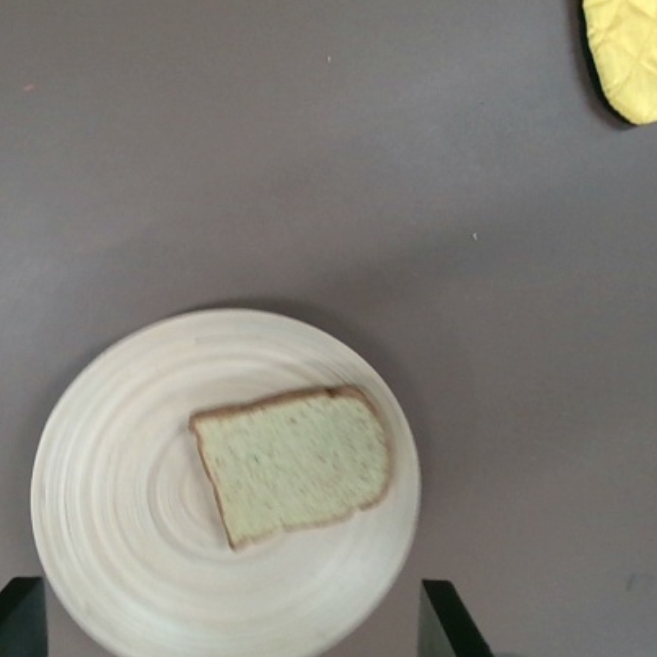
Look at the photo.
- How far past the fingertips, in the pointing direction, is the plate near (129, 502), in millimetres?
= 331
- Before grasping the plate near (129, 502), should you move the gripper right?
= no
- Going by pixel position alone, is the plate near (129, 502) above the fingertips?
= yes
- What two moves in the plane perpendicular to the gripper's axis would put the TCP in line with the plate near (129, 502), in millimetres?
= left: 103, then down: 65
